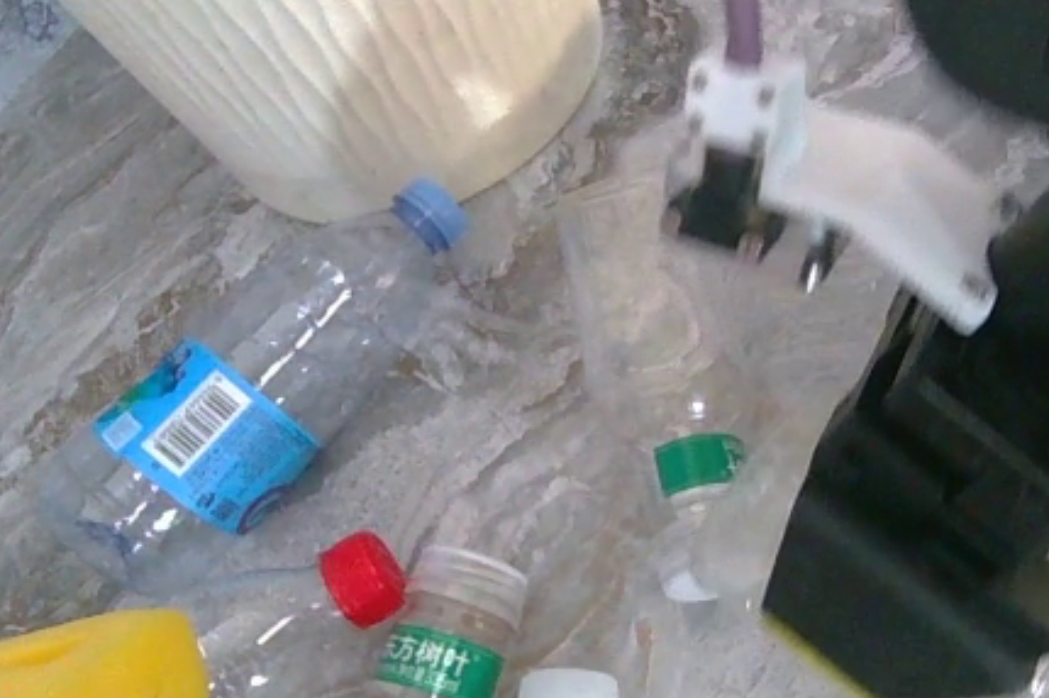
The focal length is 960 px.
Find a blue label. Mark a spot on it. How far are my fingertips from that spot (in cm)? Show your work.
Where the fingertips would meet: pixel (674, 666), depth ≈ 9.3 cm
Blue label: pixel (196, 428), depth ≈ 35.1 cm
Forward = object depth − fingertip depth = 35.1 − 9.3 = 25.8 cm
Right of the fingertips ≈ -17.2 cm
Down from the fingertips ≈ 1.0 cm
Straight-line distance = √(forward² + right² + down²) = √(25.8² + (-17.2)² + 1.0²) = 31.0 cm
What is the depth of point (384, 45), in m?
0.377
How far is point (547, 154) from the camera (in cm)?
47.9
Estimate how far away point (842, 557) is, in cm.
19.4
